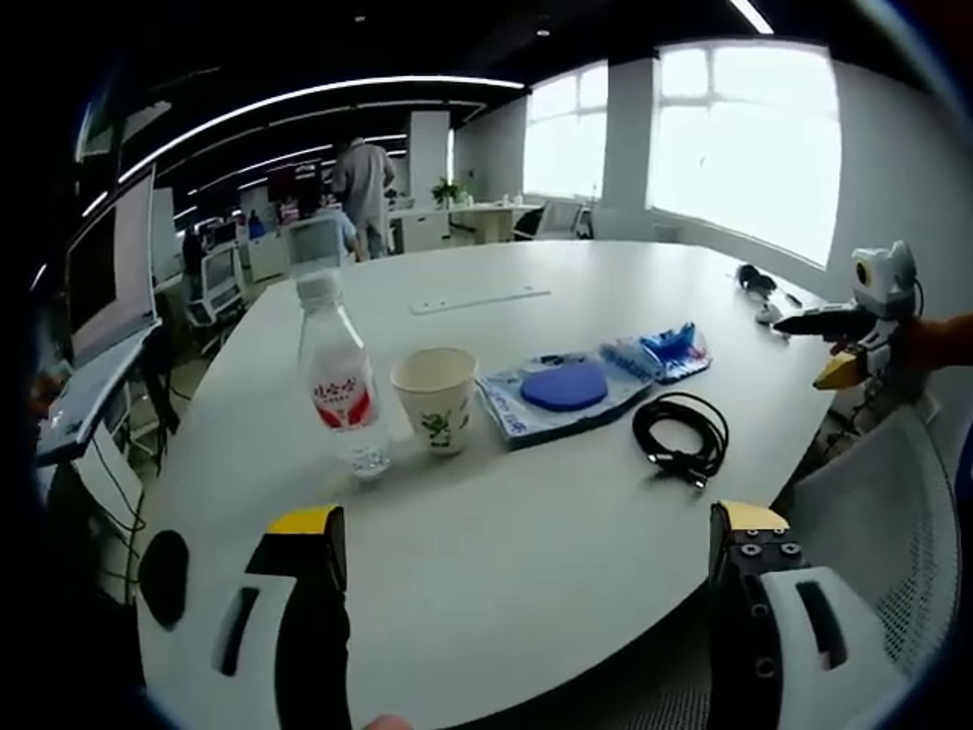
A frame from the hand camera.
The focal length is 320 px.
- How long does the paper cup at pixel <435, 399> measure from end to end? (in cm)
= 9.0
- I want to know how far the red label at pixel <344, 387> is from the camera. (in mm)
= 206
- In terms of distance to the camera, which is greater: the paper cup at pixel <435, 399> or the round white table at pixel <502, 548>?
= paper cup
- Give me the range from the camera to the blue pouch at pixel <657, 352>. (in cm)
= 41.8
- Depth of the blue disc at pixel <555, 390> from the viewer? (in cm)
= 36.1
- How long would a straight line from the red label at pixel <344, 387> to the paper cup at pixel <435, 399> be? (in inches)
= 2.8
